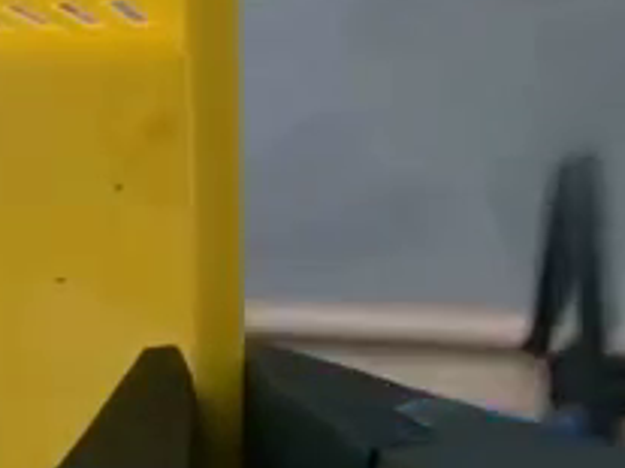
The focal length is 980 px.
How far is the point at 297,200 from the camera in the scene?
164.8 cm

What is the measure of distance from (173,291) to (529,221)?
146.2 centimetres

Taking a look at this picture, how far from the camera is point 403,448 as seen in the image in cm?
6.9

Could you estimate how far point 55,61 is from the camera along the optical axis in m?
0.157

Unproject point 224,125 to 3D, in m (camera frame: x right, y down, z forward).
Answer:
(-0.009, -0.011, 0.096)

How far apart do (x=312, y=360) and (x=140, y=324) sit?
7.0 centimetres

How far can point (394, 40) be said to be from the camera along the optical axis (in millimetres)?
1849

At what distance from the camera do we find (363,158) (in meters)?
1.687

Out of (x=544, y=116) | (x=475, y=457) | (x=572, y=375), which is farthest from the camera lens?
(x=544, y=116)

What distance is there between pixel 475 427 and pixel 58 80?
106 millimetres

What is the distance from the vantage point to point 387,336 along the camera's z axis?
1.503ft

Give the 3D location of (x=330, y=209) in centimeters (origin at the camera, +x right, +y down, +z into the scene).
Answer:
(2.3, -4.0, 163.4)

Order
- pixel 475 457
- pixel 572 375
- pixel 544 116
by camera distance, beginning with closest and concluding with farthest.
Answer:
1. pixel 475 457
2. pixel 572 375
3. pixel 544 116

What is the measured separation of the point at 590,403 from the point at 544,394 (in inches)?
0.70

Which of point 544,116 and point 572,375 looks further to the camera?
point 544,116

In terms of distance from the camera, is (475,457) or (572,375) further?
(572,375)

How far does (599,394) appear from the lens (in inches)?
17.07

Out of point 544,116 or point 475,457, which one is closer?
point 475,457

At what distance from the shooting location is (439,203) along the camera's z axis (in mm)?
1617

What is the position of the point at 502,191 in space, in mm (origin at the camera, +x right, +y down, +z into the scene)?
(288, -67, 1620)

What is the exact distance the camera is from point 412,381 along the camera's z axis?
435 millimetres

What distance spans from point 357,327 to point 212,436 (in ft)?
1.218

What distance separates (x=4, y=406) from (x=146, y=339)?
0.028m
